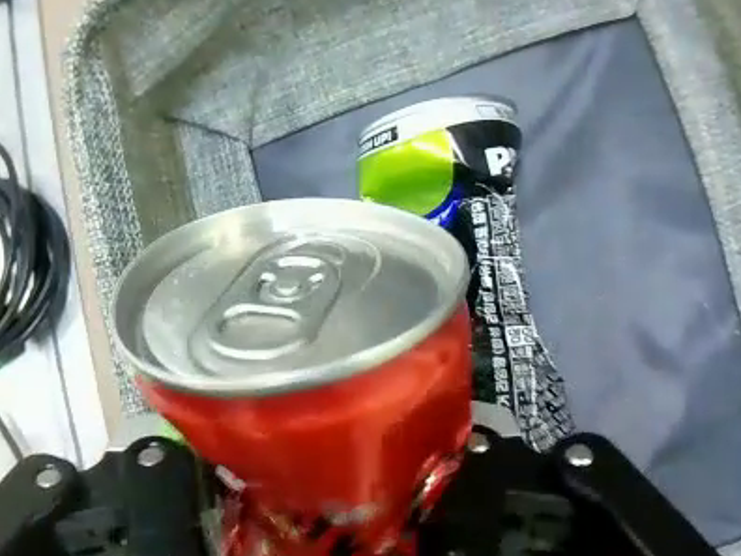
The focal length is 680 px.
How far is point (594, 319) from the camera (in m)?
0.22
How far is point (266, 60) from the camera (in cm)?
25.5
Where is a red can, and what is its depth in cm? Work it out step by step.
Pixel: (294, 330)
Edges: (148, 398), (470, 392)
Apparent size = √((470 - 148)² + (398 - 392)²) = 322 px
Physical size ≈ 5.2 cm
Depth = focal length · physical size / apparent size = 680 · 5.2 / 322 = 11.0 cm
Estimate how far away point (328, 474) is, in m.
0.09
